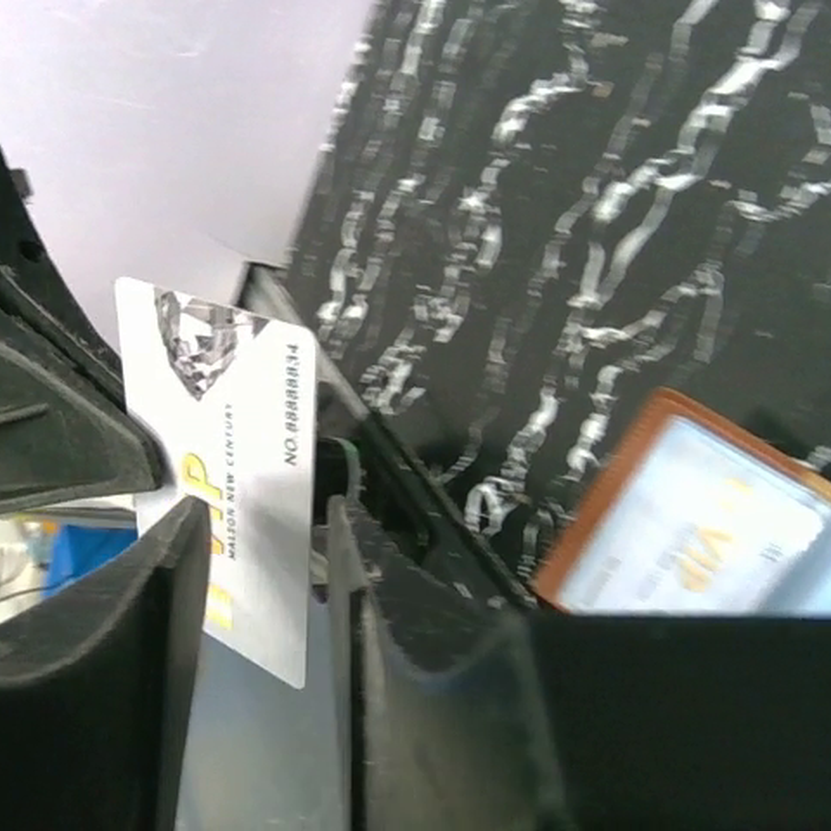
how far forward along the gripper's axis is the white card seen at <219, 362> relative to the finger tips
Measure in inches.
0.9 inches.
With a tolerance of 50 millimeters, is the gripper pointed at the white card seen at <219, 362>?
Yes.
